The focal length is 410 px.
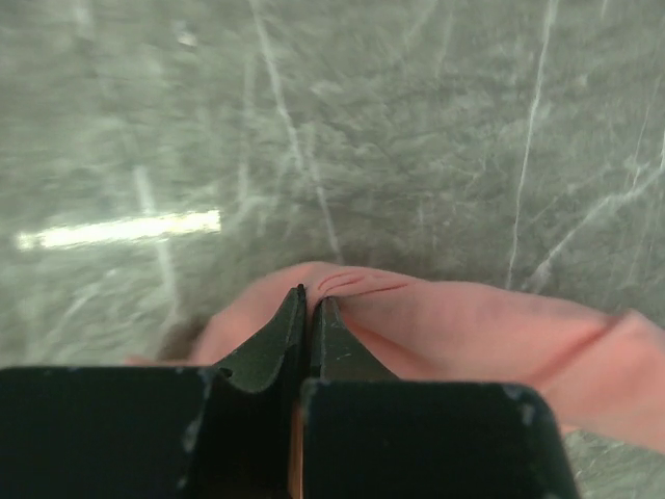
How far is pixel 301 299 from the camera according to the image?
5.19 inches

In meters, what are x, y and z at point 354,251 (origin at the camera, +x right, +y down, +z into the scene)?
(0.016, -0.001, 0.277)

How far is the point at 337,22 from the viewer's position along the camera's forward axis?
262mm

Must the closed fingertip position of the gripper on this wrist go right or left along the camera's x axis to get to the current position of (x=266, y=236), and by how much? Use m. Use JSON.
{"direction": "left", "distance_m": 0.036}

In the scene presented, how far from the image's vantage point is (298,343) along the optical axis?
9.7 centimetres

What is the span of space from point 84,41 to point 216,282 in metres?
0.163

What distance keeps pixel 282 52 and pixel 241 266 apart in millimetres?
140

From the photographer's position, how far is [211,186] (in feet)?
0.845

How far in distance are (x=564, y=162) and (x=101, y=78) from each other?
31.9cm

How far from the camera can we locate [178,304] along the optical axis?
0.260m

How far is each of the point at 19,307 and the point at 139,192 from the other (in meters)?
0.100

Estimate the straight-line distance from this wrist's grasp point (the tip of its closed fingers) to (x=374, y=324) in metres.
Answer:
0.025

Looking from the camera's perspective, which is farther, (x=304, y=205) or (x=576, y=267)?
(x=576, y=267)

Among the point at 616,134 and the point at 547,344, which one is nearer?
the point at 547,344

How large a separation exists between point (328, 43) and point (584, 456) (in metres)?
0.370

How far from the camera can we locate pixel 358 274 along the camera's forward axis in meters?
0.153

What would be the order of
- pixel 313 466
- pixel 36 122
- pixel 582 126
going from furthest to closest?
pixel 582 126, pixel 36 122, pixel 313 466

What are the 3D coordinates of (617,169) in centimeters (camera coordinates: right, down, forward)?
(21.9, -6.3, 30.8)

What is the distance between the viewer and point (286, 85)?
26.0 centimetres

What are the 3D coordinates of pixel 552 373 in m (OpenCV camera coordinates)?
(0.089, 0.049, 0.162)

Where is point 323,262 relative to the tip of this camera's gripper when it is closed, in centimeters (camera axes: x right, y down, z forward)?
(0.1, -1.1, 12.3)

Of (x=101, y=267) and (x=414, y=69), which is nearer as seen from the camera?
(x=101, y=267)

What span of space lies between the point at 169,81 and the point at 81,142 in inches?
2.54

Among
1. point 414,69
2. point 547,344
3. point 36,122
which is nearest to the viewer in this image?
point 547,344

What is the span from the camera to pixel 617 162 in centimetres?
30.7

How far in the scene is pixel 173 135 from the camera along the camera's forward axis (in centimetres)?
25.1

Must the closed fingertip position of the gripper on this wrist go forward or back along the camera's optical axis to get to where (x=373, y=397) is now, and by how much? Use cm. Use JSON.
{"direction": "back", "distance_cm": 11.7}
